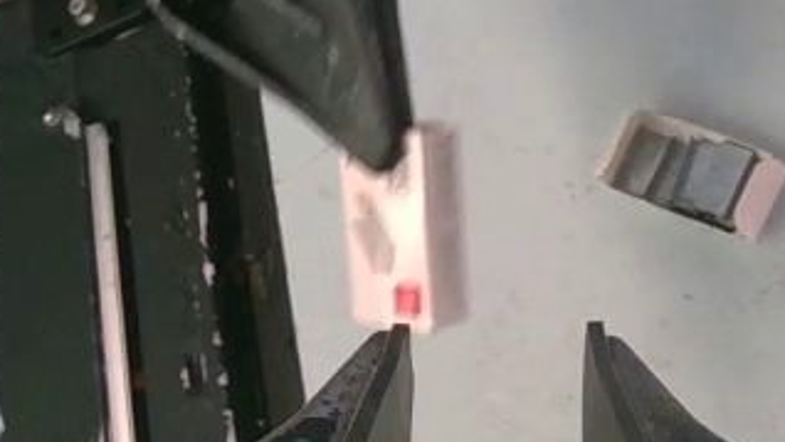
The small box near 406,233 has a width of 32 mm.
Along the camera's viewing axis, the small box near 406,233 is 284 mm out.
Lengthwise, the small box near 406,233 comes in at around 45 mm.
